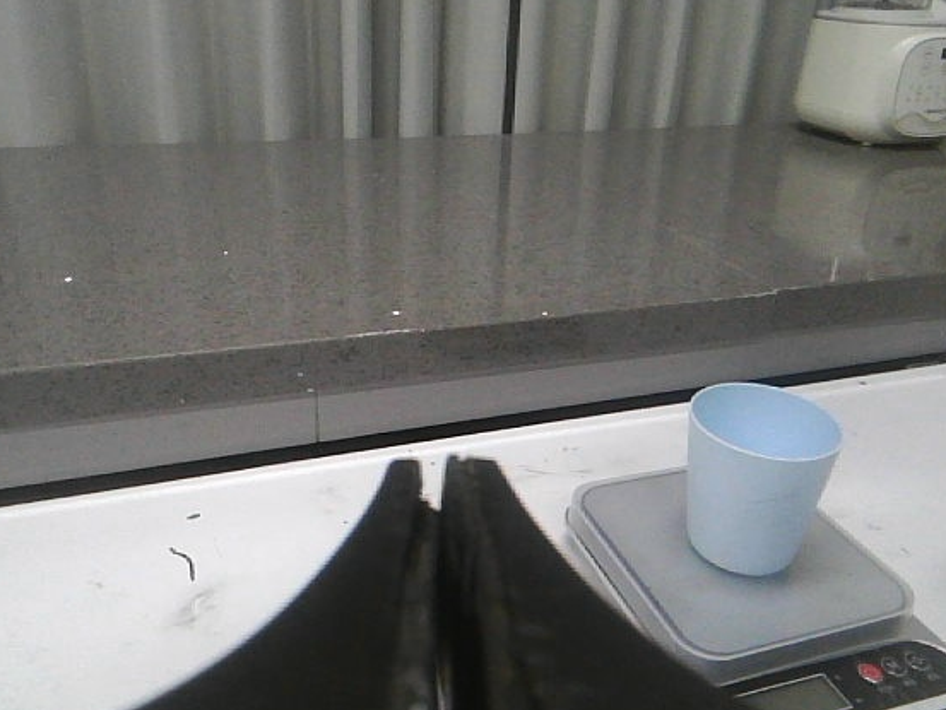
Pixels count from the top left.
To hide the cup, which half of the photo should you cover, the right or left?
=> right
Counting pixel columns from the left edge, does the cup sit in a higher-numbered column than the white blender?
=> no
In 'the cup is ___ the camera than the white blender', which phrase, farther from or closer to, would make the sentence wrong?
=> farther from
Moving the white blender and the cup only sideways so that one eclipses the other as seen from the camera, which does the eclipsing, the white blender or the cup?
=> the cup
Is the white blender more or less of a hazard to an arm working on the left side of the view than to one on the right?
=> less
